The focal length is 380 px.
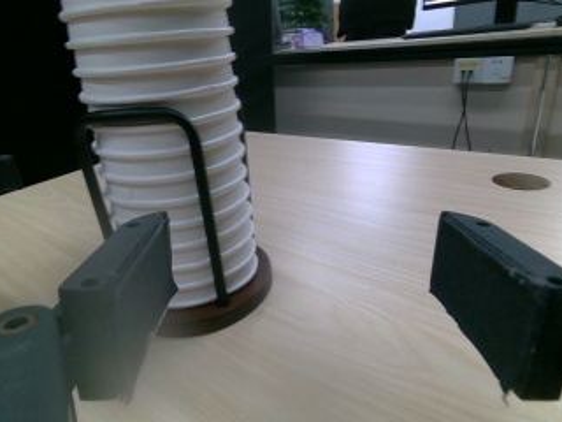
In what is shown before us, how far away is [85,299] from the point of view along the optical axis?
0.065m

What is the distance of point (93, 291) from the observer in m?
0.065

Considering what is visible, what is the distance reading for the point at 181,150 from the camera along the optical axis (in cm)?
19.1

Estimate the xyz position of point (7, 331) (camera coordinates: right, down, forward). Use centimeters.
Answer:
(-4.3, 1.9, 5.9)

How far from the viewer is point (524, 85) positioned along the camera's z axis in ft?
4.031

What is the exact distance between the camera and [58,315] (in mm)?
65

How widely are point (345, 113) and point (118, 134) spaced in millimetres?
1575

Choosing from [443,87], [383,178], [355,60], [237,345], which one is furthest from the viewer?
[443,87]

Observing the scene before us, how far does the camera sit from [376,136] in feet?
5.334

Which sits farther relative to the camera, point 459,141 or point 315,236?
point 459,141

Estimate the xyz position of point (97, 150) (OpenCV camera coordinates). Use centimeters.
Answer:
(-9.8, -3.2, 20.1)

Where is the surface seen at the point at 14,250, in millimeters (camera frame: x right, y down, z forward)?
(-248, 37, 347)

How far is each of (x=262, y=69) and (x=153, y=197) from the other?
1.350 meters

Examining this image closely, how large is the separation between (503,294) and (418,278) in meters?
0.186

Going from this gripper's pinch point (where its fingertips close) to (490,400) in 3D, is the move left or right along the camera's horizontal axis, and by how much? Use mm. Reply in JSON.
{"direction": "right", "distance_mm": 85}

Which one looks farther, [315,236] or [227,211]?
[315,236]

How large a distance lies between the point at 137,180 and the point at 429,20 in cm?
214.9

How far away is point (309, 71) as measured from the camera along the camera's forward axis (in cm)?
169.4

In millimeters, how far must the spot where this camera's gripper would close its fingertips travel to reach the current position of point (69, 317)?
65

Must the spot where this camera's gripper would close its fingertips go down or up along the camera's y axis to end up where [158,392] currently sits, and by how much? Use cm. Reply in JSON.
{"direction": "down", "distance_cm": 8.3}

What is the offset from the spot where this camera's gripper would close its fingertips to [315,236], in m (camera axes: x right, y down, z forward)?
(0.023, 0.015, 0.207)

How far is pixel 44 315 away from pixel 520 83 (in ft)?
4.860

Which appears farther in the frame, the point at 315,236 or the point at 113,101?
the point at 315,236

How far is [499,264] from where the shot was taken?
7.6 centimetres

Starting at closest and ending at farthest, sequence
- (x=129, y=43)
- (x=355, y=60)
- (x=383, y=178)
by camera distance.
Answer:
(x=129, y=43) → (x=383, y=178) → (x=355, y=60)

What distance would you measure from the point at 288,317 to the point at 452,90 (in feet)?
4.609

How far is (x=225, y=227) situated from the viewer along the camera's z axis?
0.725ft
